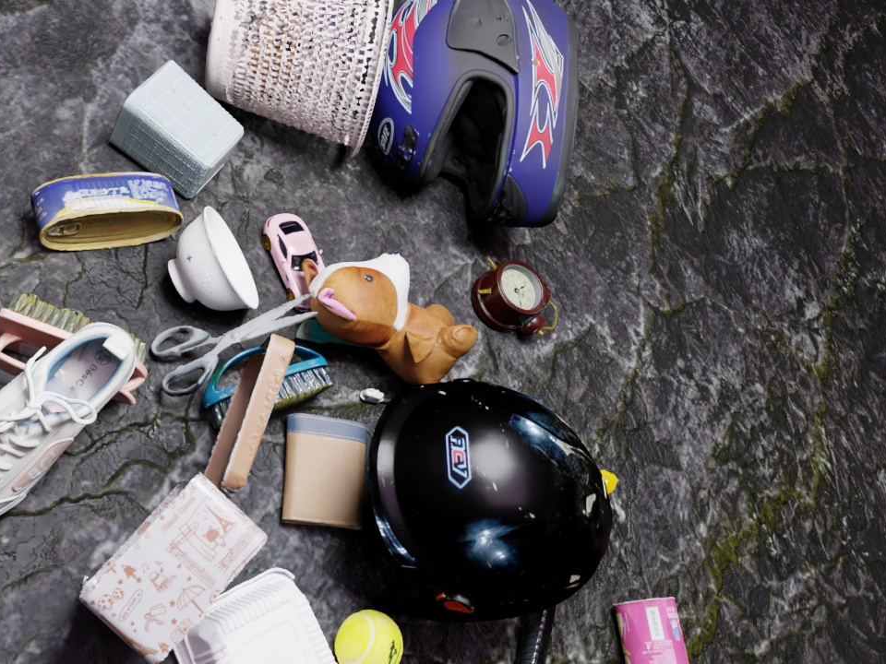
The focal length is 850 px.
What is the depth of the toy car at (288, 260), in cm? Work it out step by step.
Edge pixels: (271, 215), (307, 293)
True size parallel to the image plane ≈ 9.8 cm
Apparent size = sqrt((307 - 271)^2 + (293 - 215)^2) = 86 px
Depth = focal length * true size / apparent size = 850 * 9.8 / 86 = 96.9 cm
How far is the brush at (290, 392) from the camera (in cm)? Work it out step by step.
Edge pixels: (202, 398), (327, 361)
True size parallel to the image plane ≈ 13.6 cm
Apparent size = sqrt((327 - 202)^2 + (398 - 361)^2) = 130 px
Depth = focal length * true size / apparent size = 850 * 13.6 / 130 = 88.9 cm
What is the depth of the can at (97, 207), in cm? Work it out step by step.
Edge pixels: (34, 216), (177, 203)
True size parallel to the image plane ≈ 14.9 cm
Apparent size = sqrt((177 - 34)^2 + (216 - 203)^2) = 144 px
Depth = focal length * true size / apparent size = 850 * 14.9 / 144 = 88.0 cm
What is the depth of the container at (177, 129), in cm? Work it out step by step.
Edge pixels: (132, 92), (220, 170)
True size parallel to the image plane ≈ 13.1 cm
Apparent size = sqrt((220 - 132)^2 + (170 - 92)^2) = 118 px
Depth = focal length * true size / apparent size = 850 * 13.1 / 118 = 94.4 cm
